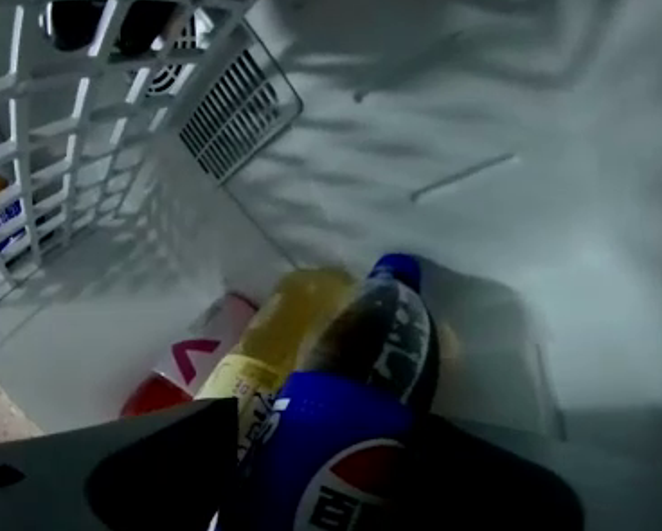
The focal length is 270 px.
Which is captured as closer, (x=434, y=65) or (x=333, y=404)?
(x=333, y=404)

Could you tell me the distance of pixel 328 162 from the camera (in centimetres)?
15.9

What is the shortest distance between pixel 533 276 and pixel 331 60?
0.528 ft

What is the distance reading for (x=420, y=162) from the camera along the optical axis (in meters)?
0.14

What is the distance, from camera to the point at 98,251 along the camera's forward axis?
0.22 metres

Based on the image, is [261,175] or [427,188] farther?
[261,175]

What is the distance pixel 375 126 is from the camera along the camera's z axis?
13.6 centimetres

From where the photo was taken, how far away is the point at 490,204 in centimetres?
12.8

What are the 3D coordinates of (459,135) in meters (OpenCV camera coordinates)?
(0.062, -0.064, 0.119)

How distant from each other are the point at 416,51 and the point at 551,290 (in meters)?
0.14

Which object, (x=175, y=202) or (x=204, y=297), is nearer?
(x=175, y=202)

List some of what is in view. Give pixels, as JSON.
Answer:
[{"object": "yellow drink bottle", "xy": [288, 314]}]

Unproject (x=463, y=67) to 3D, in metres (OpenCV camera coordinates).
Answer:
(0.059, -0.091, 0.102)

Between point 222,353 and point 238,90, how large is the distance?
0.669ft

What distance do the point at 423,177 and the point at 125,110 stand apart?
0.16 metres

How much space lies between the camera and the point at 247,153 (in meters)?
0.18

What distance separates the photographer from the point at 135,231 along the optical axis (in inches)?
10.15

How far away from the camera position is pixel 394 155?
13.9cm
